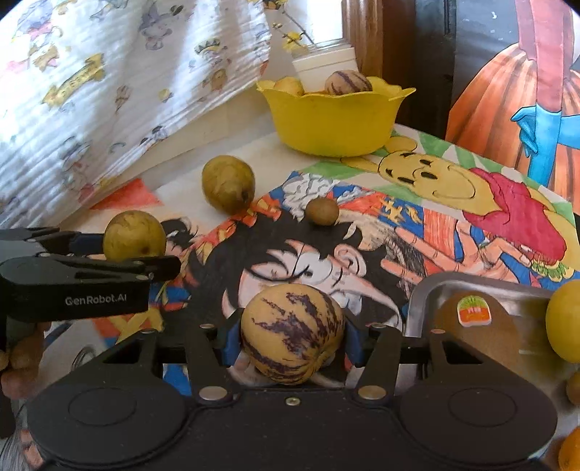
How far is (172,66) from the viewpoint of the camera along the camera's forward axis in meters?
0.24

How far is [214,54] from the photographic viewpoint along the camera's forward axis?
261mm

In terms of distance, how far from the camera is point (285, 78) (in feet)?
1.08

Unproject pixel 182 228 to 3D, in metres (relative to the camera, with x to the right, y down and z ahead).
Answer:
(-0.106, -0.020, 0.247)

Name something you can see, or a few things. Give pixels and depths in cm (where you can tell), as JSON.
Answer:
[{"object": "stickered kiwi", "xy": [482, 326], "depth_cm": 10.1}, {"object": "metal tray", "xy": [482, 290]}, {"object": "cartoon-printed table cover", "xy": [417, 217], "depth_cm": 22.4}]

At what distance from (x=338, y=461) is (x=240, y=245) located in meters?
0.20

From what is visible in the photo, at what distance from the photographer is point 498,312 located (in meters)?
0.10

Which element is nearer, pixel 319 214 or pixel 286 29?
pixel 319 214

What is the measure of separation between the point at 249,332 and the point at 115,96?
26.5 cm

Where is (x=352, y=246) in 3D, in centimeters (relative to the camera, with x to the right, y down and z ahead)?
(4.9, -0.2, 21.8)

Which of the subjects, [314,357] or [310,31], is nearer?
[314,357]

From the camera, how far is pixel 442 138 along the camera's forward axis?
562 mm

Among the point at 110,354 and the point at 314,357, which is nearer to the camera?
the point at 110,354

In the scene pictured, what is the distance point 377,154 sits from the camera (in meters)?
0.36

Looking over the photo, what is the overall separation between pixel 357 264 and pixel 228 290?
0.323 feet

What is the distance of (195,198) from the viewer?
0.29 metres

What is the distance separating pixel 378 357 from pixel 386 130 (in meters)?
0.32

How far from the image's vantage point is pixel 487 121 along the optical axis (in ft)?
1.50
